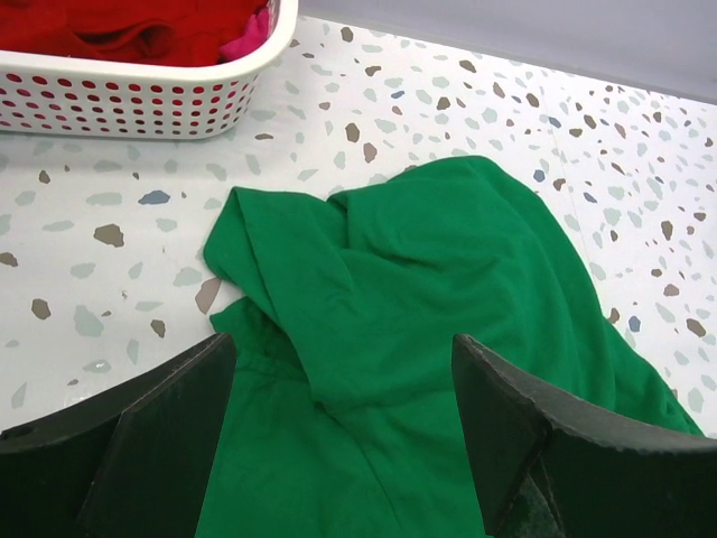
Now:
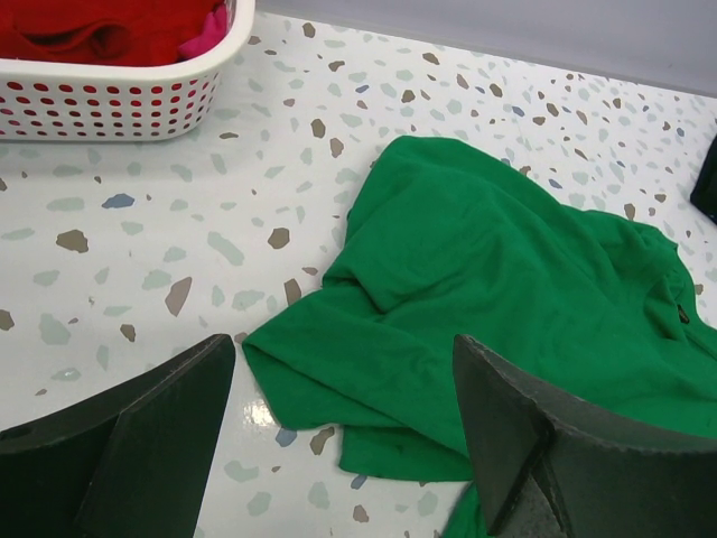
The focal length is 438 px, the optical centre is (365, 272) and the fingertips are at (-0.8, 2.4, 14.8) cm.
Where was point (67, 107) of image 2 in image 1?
[112, 104]
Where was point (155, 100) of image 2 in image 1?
[196, 100]
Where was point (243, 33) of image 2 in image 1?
[285, 36]
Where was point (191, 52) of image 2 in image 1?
[232, 53]
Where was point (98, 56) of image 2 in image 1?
[143, 56]
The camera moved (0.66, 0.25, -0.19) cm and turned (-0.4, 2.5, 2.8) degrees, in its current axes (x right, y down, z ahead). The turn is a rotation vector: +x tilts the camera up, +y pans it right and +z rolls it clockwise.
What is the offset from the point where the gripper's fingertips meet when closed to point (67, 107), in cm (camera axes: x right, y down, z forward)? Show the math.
In image 1: (112, 104)
Lens distortion: small, but the point shifts too little to triangulate reliably
Estimated depth ≈ 25.5 cm
Right of the camera ≈ -17.6 cm
Down from the camera ≈ -9.8 cm
From the fingertips = (right, down, depth) - fingertips = (-17.6, -9.8, 25.5) - (-0.8, 2.4, 14.8) = (-16.8, -12.2, 10.7) cm
If I closed now, would that point be between the fingertips? no
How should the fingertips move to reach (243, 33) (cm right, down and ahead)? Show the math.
In image 1: (285, 36)
Lens distortion: small
Without the rotation = (285, 36) rotated by (0.4, -2.5, -2.8) degrees = (253, 34)
Disparity in x = 253 - 243 = 10 px
Pixels from centre = 253 - 365 = -112 px
Depth = (focal length × move right - pixels from centre × move ahead) / disparity = (438 × 0.66 - (-112) × (-0.19)) / 10 = (289.08 - 21.28) / 10 = 267.8 / 10 = 26.8 cm
Right of the camera ≈ -7.6 cm
Down from the camera ≈ -14.8 cm
From the fingertips = (right, down, depth) - fingertips = (-7.6, -14.8, 26.8) - (-0.8, 2.4, 14.8) = (-6.8, -17.2, 12.0) cm
If I closed now, would that point be between the fingertips? no
